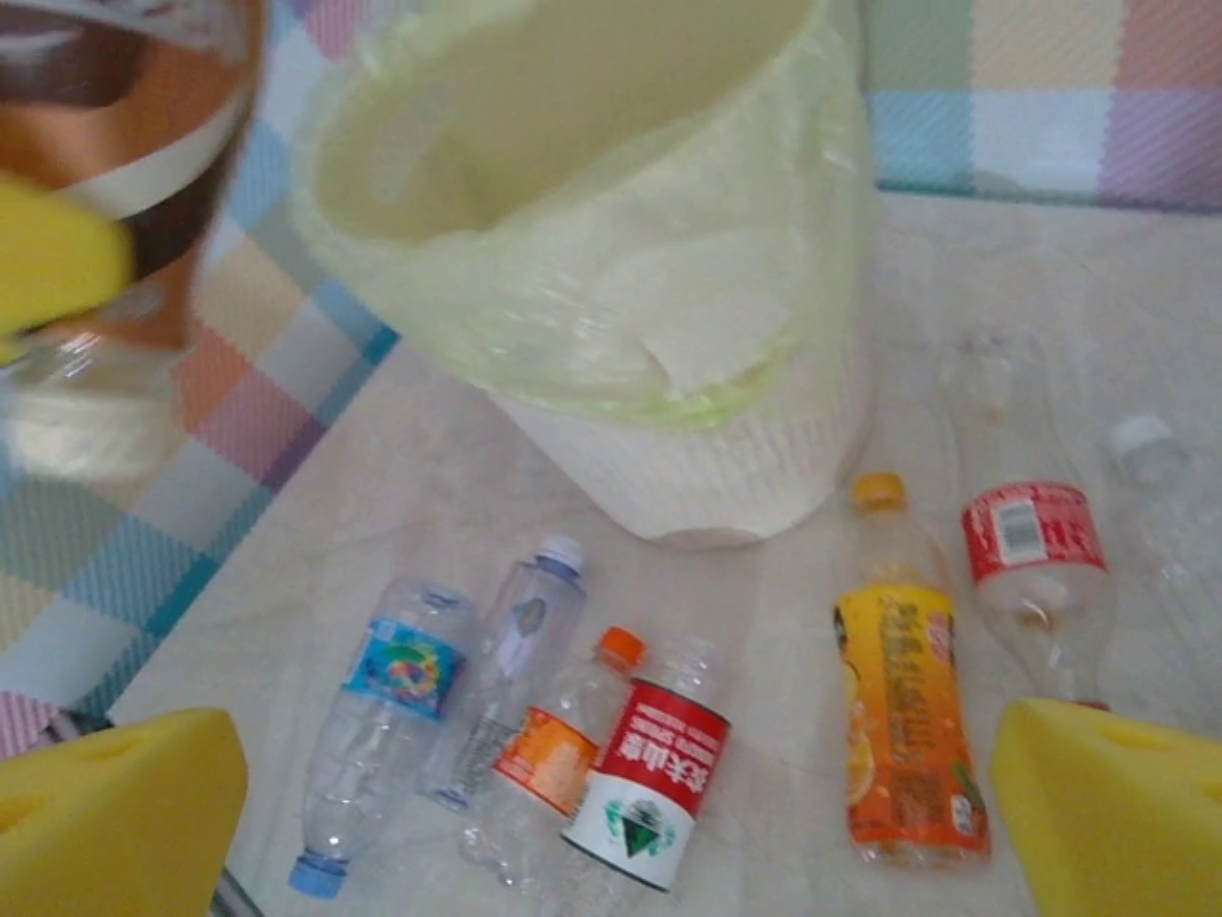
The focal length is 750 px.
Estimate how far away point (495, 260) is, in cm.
26.7
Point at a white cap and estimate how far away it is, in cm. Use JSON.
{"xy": [1135, 430], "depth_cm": 41.0}
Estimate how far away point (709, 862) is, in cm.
40.7
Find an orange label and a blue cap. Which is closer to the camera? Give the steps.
Orange label: pixel (913, 793), depth ~ 33.3 cm
Blue cap: pixel (316, 877), depth ~ 44.6 cm
Depths: 33.3 < 44.6
Closer: orange label
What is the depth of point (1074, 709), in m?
0.08
